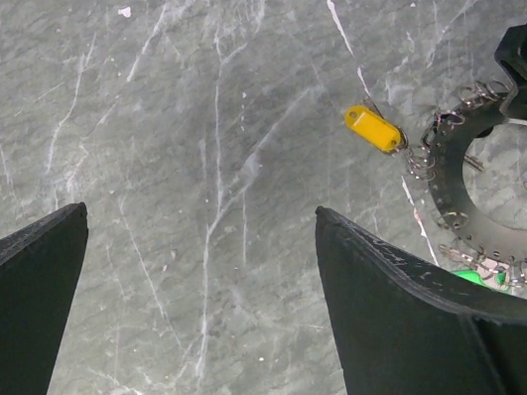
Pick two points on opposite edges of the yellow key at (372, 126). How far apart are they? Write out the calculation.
Physical span ~ 5.1 cm
Endpoints: (347, 109), (399, 146)
Span in the image = sqrt((399 - 347)**2 + (146 - 109)**2) = 64 px
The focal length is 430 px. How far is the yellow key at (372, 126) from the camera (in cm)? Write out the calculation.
Depth = focal length * physical span / span in the image = 430 * 5.1 / 64 = 34.3 cm
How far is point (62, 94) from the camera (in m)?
0.376
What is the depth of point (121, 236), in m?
0.343
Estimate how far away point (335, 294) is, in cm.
12.1
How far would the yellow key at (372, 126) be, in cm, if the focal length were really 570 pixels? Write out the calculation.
Depth = focal length * physical span / span in the image = 570 * 5.1 / 64 = 45.4 cm
